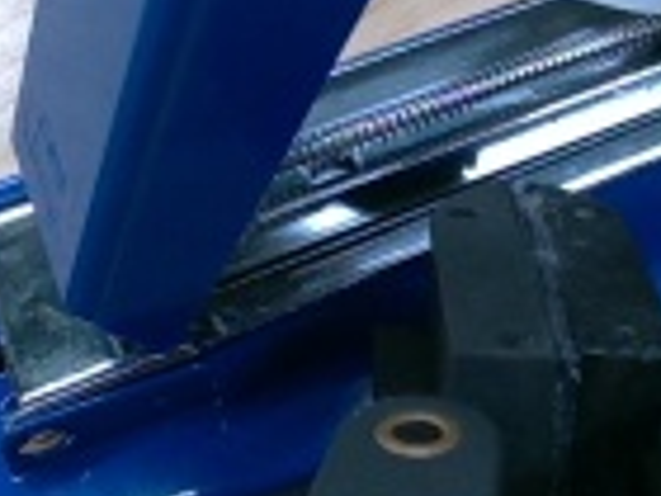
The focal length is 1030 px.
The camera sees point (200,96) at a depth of 7.7 cm.
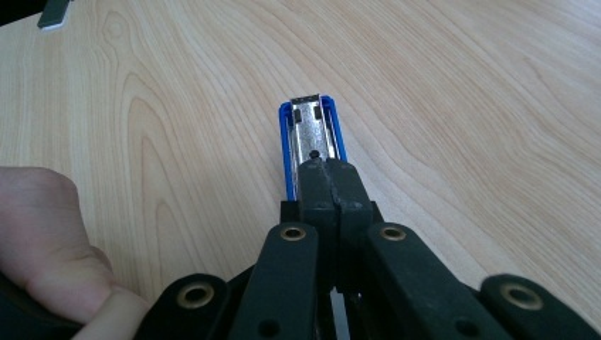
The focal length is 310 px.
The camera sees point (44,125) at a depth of 20.7 cm.
